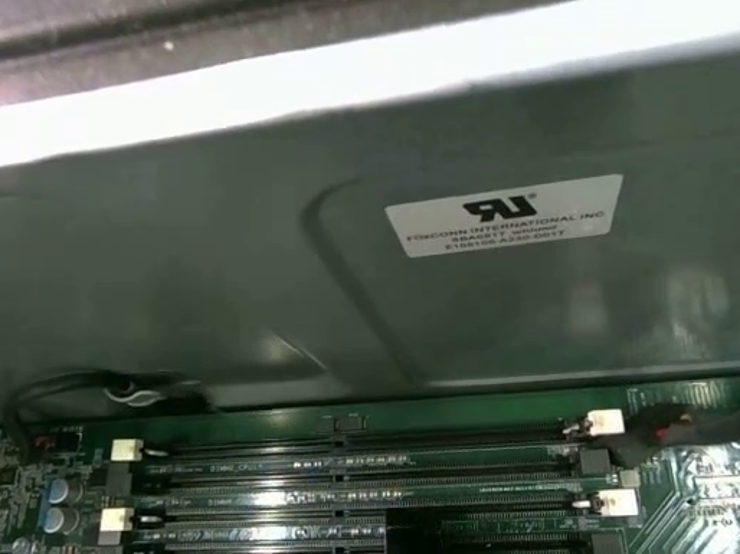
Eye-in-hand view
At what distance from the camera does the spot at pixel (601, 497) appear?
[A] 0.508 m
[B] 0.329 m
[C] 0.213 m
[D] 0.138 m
D

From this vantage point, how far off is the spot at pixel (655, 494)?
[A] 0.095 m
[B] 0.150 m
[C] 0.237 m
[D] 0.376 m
B

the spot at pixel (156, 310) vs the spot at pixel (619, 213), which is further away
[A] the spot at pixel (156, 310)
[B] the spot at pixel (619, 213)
A

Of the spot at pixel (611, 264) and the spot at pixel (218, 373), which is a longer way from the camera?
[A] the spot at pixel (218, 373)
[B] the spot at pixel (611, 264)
A

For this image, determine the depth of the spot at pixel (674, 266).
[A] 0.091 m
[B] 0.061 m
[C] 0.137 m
A

